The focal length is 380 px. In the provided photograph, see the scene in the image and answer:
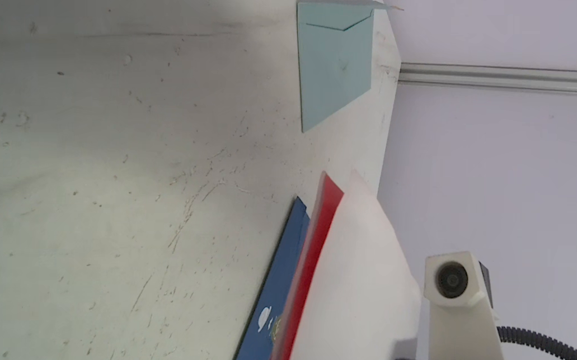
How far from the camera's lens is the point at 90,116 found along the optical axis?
0.190m

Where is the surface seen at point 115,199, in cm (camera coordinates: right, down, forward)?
(-8.4, 1.0, 20.6)

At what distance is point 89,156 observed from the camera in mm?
191

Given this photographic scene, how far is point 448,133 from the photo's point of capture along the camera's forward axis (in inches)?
27.57

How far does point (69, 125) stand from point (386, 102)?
547 mm

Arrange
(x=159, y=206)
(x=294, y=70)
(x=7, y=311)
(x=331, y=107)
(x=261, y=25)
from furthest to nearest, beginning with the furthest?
(x=331, y=107)
(x=294, y=70)
(x=261, y=25)
(x=159, y=206)
(x=7, y=311)

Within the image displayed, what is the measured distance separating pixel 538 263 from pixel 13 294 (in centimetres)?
68.3

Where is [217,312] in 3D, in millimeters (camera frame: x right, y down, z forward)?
(-50, 93, 294)

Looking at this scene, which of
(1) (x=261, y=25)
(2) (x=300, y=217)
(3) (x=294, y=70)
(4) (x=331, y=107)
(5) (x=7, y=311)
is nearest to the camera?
(5) (x=7, y=311)

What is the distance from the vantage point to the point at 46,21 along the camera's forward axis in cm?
16.9

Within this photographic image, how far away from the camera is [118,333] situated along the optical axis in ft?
0.716

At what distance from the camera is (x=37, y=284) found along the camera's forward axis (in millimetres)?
179

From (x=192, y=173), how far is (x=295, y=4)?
0.174m

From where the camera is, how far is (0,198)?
16.3 cm

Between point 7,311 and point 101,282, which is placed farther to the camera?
point 101,282

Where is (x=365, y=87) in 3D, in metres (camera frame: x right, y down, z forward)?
(0.113, -0.124, 0.531)

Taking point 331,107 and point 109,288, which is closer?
point 109,288

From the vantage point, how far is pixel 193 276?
265mm

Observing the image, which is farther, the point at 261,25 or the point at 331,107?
the point at 331,107

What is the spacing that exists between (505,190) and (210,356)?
575 mm

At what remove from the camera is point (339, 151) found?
1.558 ft
